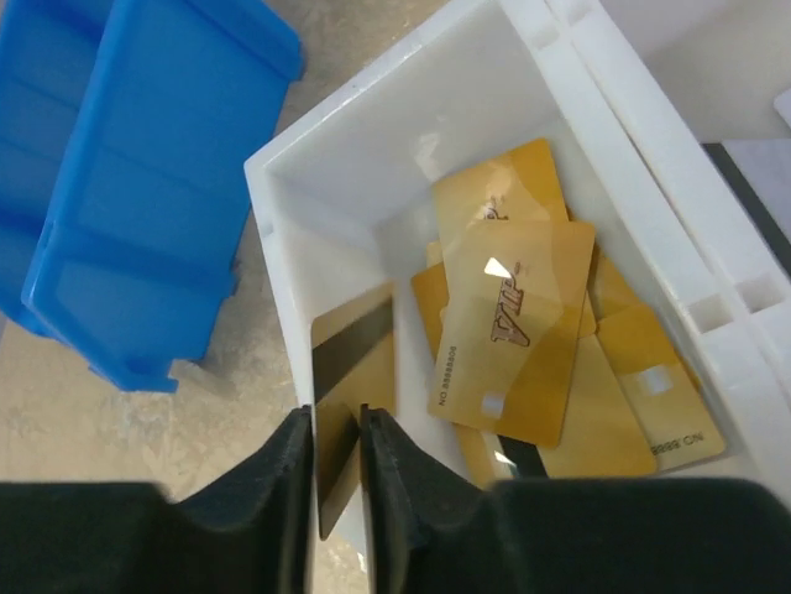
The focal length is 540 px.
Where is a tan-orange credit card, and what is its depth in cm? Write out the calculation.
Location: (517, 266)
Endpoints: (489, 430), (524, 221)
Apparent size = √((524 - 489)² + (430 - 221)²) = 212 px
Real size ≈ 8.5 cm
Depth = focal length · real size / apparent size = 540 · 8.5 / 212 = 21.7 cm
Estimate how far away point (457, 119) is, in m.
0.21
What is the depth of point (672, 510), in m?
0.03
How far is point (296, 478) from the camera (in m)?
0.10
